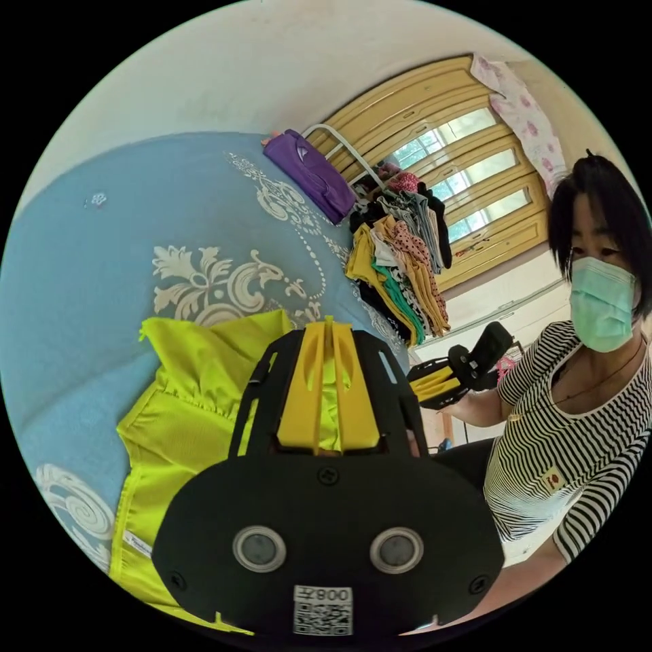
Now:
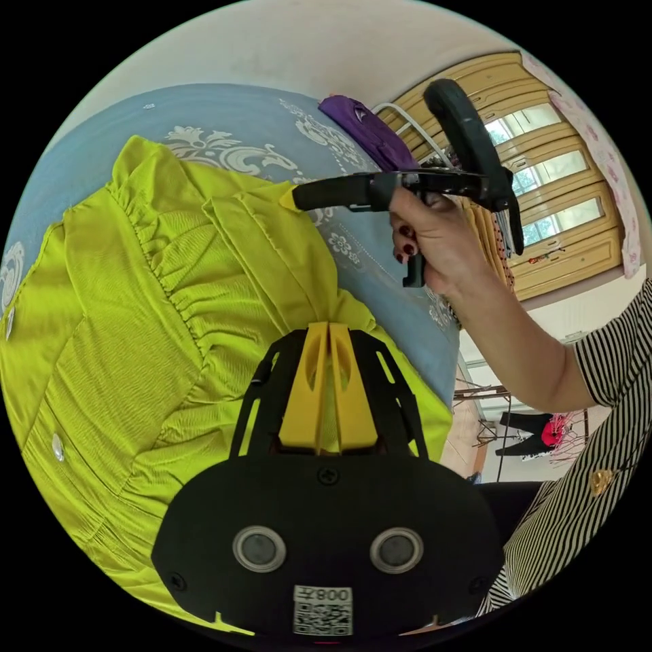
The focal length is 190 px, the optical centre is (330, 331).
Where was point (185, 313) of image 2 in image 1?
hidden
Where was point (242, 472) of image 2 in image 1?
on the gripper
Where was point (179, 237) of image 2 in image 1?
hidden
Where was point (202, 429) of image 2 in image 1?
hidden
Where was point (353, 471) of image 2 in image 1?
on the gripper
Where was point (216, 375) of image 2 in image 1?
hidden
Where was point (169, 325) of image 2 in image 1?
hidden
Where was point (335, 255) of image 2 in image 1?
hidden
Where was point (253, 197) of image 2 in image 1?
hidden
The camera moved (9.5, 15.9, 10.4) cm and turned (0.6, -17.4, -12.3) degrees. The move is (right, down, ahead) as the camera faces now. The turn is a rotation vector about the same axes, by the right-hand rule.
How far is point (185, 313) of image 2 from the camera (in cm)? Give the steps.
In image 1: hidden, so can't triangulate
Depth: about 11.6 cm
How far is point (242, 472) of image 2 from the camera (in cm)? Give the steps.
In image 1: it moves with the camera, so can't triangulate
Depth: about 4.5 cm
